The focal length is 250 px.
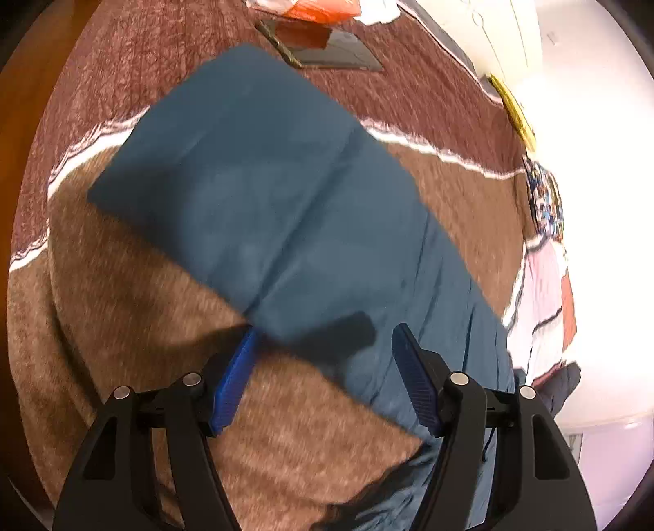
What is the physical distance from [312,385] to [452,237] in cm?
21.1

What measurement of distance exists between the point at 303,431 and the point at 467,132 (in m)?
0.554

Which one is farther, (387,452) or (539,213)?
(539,213)

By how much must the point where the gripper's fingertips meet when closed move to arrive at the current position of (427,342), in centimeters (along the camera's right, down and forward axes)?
(7.2, 1.8, 3.3)

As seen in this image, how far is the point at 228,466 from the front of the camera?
89 millimetres

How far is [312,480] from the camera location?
120 mm

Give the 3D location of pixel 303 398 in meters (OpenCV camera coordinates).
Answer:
(-0.012, 0.069, 0.121)

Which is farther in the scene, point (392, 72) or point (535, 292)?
point (535, 292)

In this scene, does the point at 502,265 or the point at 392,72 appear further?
the point at 502,265

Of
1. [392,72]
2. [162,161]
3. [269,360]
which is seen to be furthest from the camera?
[392,72]

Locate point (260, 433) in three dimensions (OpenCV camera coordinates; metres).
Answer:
(-0.032, 0.083, 0.104)

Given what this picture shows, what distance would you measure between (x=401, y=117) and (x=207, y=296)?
235mm

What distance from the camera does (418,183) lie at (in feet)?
0.688

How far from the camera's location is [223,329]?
100mm

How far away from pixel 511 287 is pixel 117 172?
2.016ft

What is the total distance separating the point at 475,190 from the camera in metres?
0.345

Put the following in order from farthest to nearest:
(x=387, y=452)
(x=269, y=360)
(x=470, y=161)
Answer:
(x=470, y=161), (x=387, y=452), (x=269, y=360)

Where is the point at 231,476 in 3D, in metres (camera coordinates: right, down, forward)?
(-0.047, 0.105, 0.089)

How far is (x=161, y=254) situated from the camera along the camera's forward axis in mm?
87

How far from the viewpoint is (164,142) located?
0.250 ft

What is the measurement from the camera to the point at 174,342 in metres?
0.087

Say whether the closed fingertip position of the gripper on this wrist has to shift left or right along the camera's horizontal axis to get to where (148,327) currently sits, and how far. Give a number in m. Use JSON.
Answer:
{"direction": "left", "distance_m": 0.070}

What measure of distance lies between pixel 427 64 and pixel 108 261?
1.664ft

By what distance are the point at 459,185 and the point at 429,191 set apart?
111 mm

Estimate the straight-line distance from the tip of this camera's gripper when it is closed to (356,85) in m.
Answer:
0.191

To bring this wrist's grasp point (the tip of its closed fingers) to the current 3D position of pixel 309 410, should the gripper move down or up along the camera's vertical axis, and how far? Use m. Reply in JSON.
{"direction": "down", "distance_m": 0.042}

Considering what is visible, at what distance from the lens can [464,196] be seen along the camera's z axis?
30.0 cm
